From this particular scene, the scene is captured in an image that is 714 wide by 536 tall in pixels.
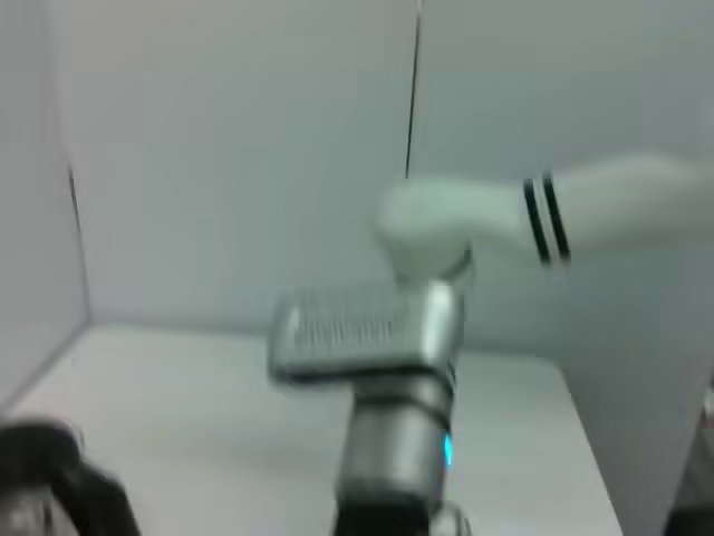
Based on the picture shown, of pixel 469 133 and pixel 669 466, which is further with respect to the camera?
pixel 669 466

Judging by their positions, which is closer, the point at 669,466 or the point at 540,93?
the point at 540,93

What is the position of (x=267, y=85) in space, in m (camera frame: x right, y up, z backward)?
(-0.094, 0.215, -0.780)

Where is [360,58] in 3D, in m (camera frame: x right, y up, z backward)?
(0.012, 0.237, -0.754)

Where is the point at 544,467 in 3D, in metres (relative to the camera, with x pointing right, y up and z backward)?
(0.195, -0.194, -0.683)

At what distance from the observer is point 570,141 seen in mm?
753

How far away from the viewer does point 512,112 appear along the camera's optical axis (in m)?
0.75

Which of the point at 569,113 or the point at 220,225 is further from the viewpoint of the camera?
the point at 220,225

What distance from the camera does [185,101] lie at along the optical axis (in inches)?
31.54

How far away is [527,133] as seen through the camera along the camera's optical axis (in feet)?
2.48

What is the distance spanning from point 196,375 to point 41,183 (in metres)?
0.28

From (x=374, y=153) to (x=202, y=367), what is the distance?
0.34 m

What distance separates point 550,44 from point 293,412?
482mm

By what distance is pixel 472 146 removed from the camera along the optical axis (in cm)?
77.1

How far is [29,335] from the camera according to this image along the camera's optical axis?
801 mm

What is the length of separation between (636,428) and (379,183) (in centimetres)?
46.0

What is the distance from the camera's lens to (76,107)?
2.691ft

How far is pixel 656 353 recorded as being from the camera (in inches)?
32.95

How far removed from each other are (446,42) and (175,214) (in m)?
0.39

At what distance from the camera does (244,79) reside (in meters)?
0.78

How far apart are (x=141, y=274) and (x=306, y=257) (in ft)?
0.74
